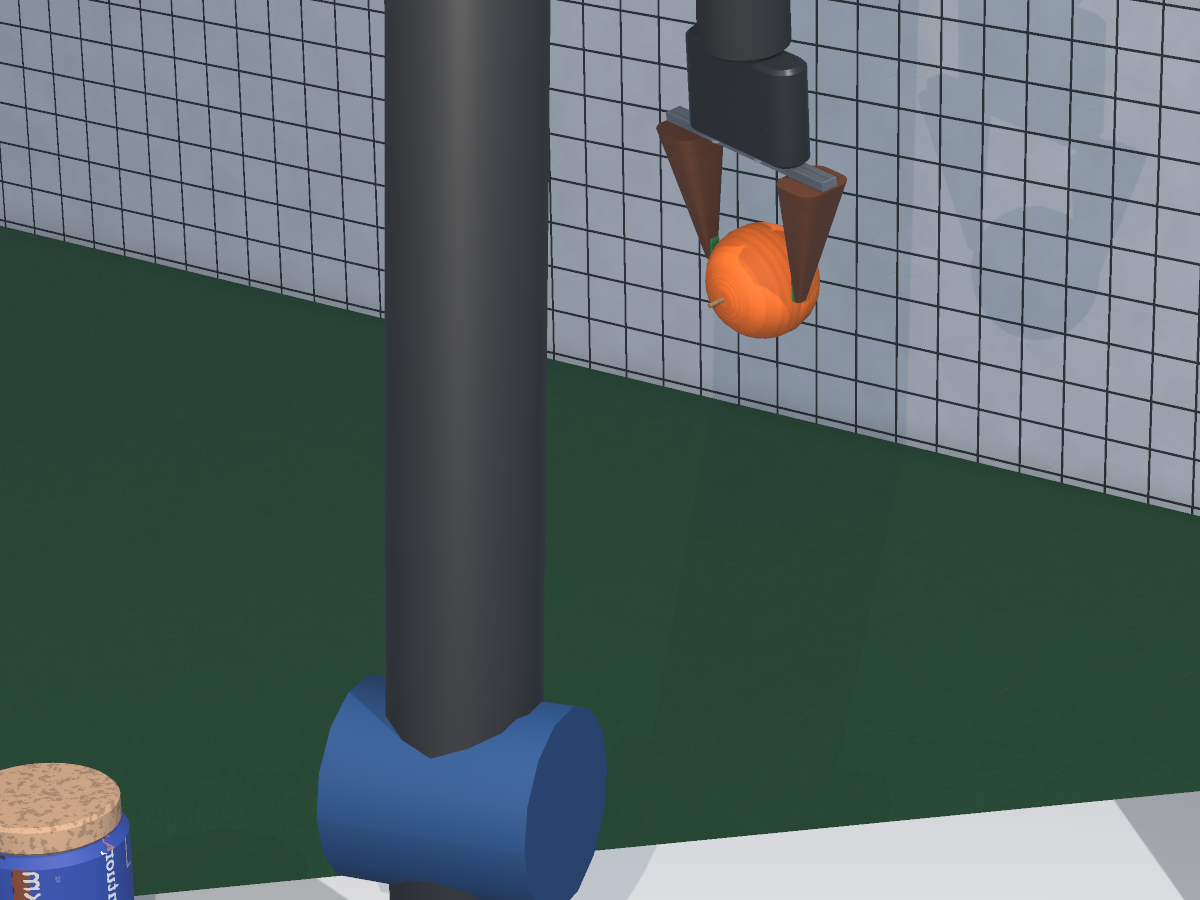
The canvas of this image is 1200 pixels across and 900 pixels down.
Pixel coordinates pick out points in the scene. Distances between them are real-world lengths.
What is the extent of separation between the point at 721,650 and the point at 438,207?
2.339 meters

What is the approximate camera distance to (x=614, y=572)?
436.5 cm

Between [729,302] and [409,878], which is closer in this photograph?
[409,878]

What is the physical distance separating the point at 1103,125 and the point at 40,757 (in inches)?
52.72

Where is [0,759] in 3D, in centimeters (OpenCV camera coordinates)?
(-57.6, 29.8, 395.1)

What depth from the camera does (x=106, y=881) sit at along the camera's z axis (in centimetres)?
201.2

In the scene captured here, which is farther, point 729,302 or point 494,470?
point 729,302

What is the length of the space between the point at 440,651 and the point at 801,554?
8.216 feet

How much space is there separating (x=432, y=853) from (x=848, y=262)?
9.191 ft

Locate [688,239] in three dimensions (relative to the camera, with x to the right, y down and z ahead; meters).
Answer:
(0.104, -0.247, 4.819)

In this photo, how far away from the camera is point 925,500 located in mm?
4545

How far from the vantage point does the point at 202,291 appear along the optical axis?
5278mm

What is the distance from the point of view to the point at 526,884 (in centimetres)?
192.2

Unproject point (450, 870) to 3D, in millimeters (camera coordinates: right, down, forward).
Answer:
(-70, 198, 1936)

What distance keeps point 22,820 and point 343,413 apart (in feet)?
9.355

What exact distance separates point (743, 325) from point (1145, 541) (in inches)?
87.66

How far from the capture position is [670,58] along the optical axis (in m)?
4.757

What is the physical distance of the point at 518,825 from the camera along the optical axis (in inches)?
75.23

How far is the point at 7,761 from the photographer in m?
3.946

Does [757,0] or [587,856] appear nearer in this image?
[587,856]

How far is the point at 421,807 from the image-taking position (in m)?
1.929
